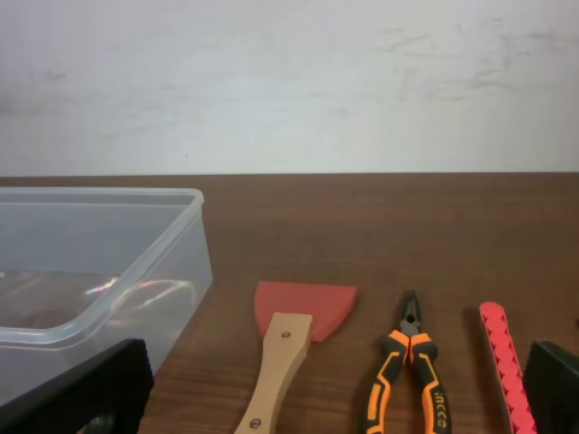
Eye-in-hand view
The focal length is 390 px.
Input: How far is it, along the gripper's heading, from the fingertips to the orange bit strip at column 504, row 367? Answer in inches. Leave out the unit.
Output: 5.0
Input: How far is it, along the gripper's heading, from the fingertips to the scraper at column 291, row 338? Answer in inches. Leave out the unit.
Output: 6.7
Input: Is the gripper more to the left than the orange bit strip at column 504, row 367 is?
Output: Yep.
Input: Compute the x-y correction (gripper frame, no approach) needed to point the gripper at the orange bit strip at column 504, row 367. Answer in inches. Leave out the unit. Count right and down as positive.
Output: (4.6, 5.3)
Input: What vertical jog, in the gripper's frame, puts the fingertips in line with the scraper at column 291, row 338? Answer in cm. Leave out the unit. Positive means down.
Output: 14.7
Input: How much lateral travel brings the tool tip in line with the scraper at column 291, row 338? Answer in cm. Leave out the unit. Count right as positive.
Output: -3.4
